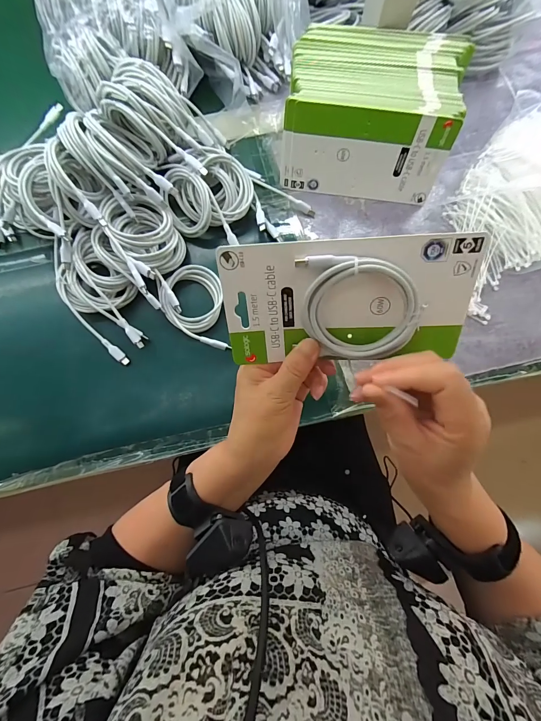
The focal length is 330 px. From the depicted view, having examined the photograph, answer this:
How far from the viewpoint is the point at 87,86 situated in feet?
1.34

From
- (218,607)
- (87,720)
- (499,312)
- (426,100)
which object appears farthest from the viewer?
(499,312)

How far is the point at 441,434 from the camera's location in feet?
0.70

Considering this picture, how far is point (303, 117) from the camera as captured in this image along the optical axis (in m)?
0.37

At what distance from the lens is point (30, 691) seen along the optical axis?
0.19 m

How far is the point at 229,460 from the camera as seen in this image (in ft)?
0.90

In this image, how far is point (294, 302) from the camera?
0.25 meters

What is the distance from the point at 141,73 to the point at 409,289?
1.296 ft

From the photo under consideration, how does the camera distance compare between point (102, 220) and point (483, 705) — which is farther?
point (102, 220)

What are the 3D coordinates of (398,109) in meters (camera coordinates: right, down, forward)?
(0.137, -0.269, 0.348)

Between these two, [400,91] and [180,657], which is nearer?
[180,657]

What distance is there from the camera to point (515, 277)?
15.83 inches

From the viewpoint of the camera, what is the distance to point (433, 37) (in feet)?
1.19

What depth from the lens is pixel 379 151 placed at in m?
0.39

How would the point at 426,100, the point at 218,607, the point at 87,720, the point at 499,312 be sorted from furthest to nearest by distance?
the point at 499,312 > the point at 426,100 > the point at 218,607 > the point at 87,720

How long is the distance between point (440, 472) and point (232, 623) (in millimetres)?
172

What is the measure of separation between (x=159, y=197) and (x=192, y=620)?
41.3 centimetres

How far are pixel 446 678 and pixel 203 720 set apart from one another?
0.14 m

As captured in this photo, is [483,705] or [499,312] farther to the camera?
[499,312]

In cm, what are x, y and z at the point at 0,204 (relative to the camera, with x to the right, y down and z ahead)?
(-32.7, -18.9, 39.4)

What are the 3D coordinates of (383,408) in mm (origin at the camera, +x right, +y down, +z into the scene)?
(77, 33, 223)

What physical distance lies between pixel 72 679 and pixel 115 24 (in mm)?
631
